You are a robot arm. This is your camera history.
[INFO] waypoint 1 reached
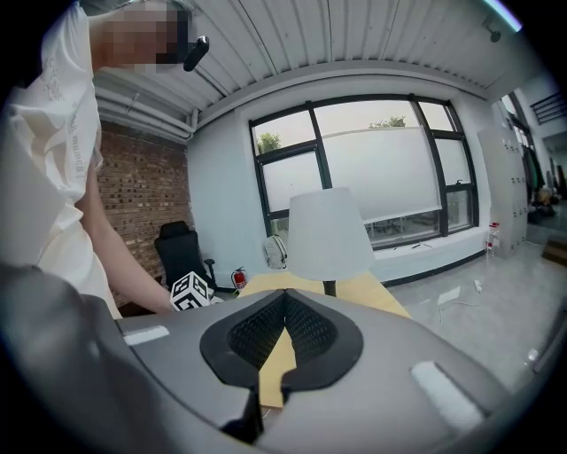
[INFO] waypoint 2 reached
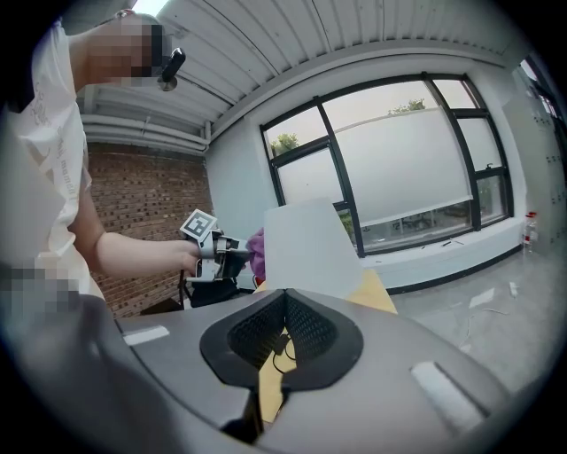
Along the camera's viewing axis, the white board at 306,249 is 0.21 metres out.
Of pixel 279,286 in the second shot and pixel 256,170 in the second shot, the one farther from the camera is pixel 256,170 in the second shot.
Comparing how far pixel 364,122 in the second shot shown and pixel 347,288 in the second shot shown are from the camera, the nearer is pixel 347,288 in the second shot shown.
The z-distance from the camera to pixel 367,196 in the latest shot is 1.43 metres.
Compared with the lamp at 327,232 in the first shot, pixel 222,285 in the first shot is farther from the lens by 1.66 metres.
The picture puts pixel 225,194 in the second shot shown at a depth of 2.00 metres.
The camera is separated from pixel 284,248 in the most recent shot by 0.22 metres.
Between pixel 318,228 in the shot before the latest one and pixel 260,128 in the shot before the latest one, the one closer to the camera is pixel 318,228 in the shot before the latest one.
